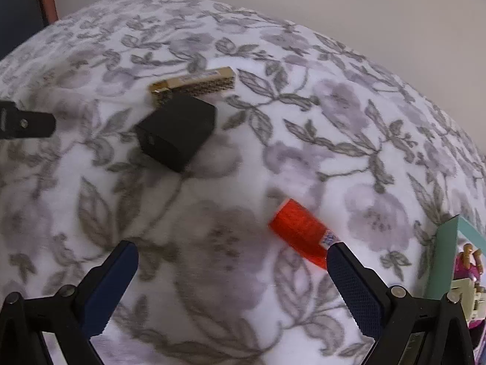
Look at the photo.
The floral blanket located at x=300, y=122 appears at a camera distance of twenty centimetres.
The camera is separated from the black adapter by fifteen centimetres.
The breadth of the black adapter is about five centimetres.
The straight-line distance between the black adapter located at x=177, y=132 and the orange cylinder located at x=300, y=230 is ten centimetres.
